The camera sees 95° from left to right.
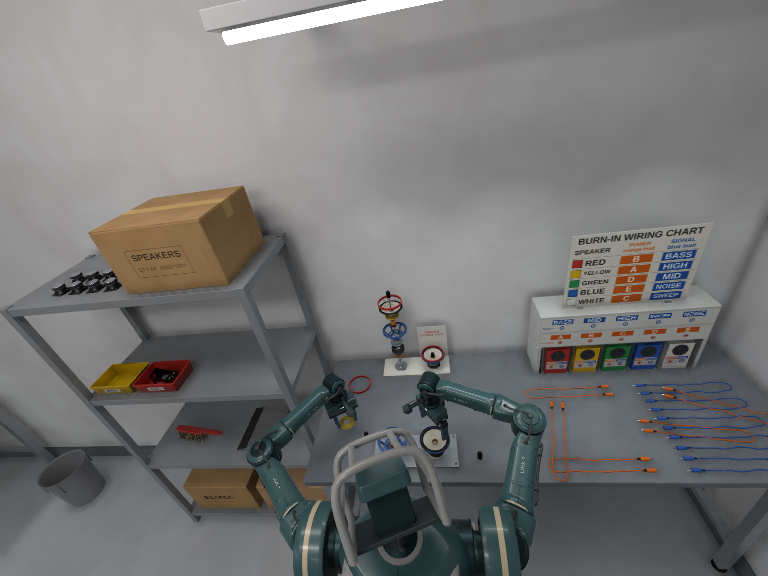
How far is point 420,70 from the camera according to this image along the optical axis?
106.2 centimetres

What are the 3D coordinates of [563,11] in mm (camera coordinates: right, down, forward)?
(488, -752, 959)

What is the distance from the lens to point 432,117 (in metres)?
1.129

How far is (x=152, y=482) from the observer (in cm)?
224.3

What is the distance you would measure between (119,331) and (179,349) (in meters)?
0.424

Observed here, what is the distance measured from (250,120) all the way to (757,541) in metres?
2.442

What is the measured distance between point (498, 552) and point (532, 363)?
906 mm

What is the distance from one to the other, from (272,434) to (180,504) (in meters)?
1.280

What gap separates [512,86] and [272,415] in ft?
5.771

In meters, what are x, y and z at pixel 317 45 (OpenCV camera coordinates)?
(-0.198, -0.721, 1.049)

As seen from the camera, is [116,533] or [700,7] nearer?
[700,7]

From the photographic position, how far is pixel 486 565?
0.727m

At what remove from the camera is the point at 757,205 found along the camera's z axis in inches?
46.92

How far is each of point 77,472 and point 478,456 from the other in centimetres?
238.0

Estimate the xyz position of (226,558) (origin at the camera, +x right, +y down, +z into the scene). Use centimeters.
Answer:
(-80.9, 138.9, 181.1)

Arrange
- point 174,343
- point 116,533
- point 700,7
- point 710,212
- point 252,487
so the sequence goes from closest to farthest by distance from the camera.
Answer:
1. point 700,7
2. point 710,212
3. point 174,343
4. point 252,487
5. point 116,533

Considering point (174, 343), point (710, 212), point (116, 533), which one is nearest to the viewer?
point (710, 212)

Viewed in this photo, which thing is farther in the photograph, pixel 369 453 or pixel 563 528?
pixel 563 528

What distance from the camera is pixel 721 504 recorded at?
1.530 meters

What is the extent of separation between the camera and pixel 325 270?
148.3cm

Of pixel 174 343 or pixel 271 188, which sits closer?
pixel 271 188

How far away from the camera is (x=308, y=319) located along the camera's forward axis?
1.580 meters

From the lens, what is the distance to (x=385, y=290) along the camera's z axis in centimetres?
151.2
